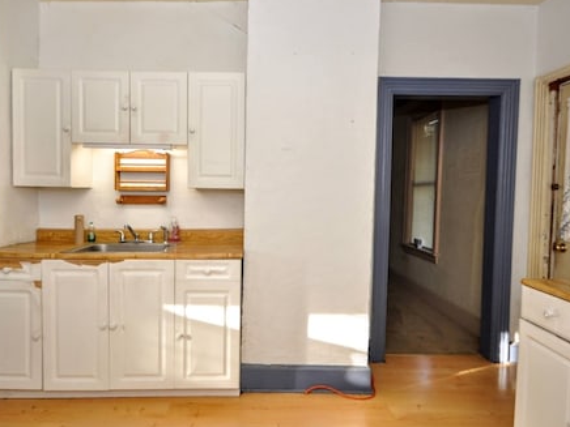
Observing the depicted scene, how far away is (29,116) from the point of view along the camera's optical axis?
7.95ft

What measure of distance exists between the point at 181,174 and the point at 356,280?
5.01ft

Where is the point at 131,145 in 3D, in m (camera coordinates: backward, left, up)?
(-2.53, 1.08, 0.47)

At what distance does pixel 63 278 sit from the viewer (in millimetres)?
2187

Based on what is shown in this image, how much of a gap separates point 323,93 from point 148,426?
2240 millimetres

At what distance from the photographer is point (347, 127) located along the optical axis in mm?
2436

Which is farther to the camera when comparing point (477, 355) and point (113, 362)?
point (477, 355)

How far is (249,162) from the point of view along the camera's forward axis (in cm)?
240

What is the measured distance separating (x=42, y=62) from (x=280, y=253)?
236 cm

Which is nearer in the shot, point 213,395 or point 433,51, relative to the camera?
point 213,395

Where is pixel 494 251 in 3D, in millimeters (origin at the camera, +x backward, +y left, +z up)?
(-3084, -1645, -298)

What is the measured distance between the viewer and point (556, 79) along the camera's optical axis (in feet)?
9.27

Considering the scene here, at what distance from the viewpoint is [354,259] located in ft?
8.14

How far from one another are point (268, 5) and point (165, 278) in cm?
185

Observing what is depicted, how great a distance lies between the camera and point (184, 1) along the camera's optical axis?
2.79 m

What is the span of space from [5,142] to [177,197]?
3.91 ft

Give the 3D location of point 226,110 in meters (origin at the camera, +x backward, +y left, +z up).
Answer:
(-2.52, 0.41, 0.71)

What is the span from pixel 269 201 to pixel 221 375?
1.14 meters

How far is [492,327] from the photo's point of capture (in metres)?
3.11

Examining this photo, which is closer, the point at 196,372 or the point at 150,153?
the point at 196,372

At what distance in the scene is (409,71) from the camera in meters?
2.94
